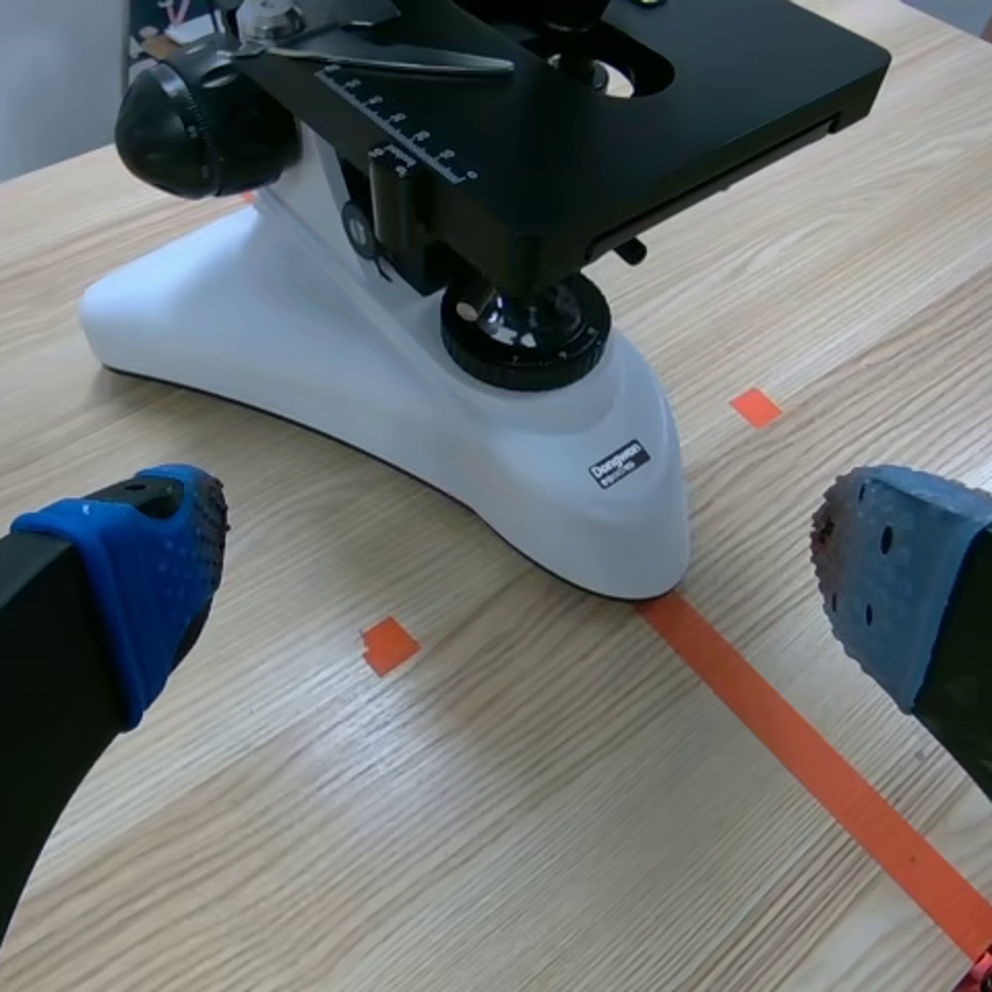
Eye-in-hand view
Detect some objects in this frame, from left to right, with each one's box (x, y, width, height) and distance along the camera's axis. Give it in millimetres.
orange tape: [362, 618, 58, 60], 322 mm
orange tape: [730, 389, 51, 39], 399 mm

